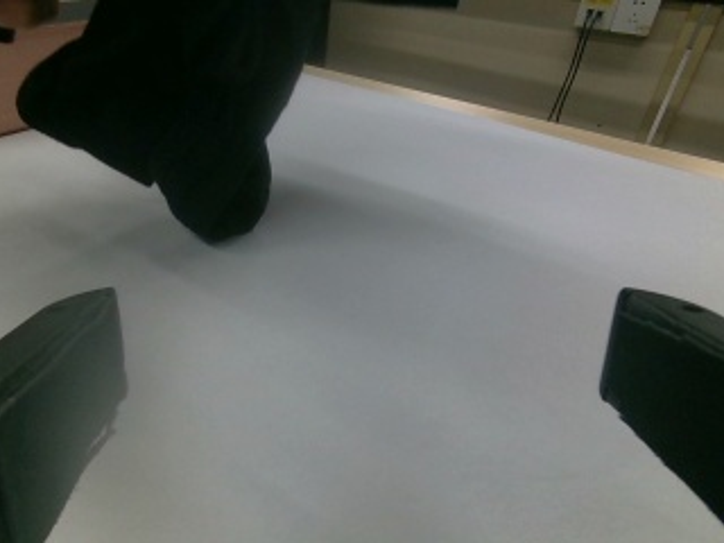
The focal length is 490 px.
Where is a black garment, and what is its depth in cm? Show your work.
Pixel: (161, 93)
Edges: (50, 58), (274, 123)
Apparent size = sqrt((274 - 50)**2 + (123 - 58)**2) = 233 px
True size ~ 10.5 cm
Depth = focal length * true size / apparent size = 490 * 10.5 / 233 = 22.1 cm
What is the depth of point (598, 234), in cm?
28.2
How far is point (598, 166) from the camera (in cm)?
36.1
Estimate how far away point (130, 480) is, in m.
0.155
